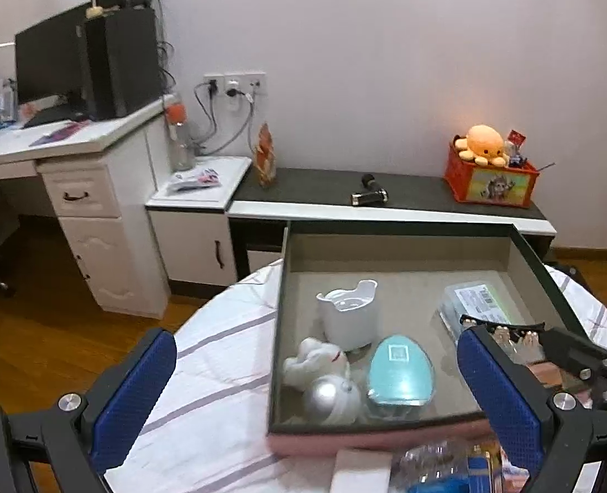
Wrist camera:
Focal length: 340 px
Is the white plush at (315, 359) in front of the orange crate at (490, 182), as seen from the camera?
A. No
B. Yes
B

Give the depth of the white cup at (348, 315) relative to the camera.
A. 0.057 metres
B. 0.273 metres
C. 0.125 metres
B

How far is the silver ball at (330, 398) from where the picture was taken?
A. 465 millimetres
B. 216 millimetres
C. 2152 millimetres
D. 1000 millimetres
B

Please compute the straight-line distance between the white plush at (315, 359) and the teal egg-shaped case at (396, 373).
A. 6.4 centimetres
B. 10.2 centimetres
A

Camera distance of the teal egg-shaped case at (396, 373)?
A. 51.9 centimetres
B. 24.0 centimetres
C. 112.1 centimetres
B

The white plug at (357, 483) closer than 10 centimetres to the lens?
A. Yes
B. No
B

